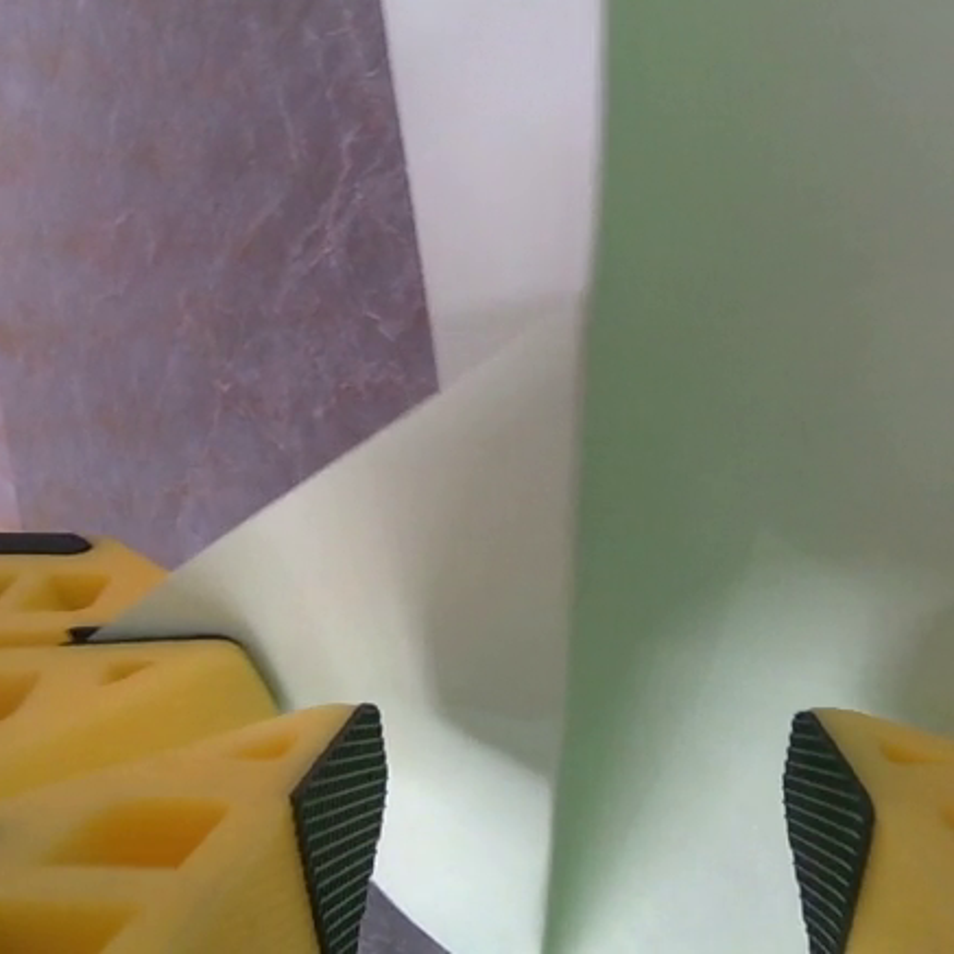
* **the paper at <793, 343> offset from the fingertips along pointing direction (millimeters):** 26
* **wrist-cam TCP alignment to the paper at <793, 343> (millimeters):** right by 24 and up by 37
